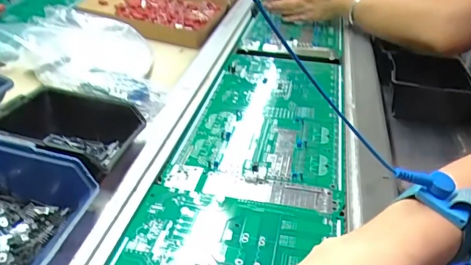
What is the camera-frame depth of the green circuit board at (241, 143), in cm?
58.5
